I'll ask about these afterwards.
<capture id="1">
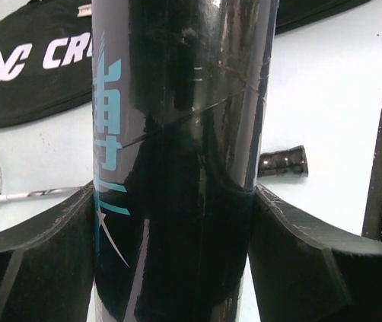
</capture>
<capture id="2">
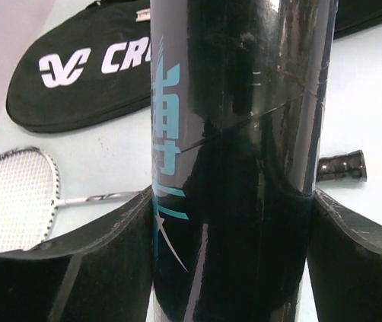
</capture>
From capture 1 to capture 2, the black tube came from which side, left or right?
Left.
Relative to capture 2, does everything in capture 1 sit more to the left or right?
Left.
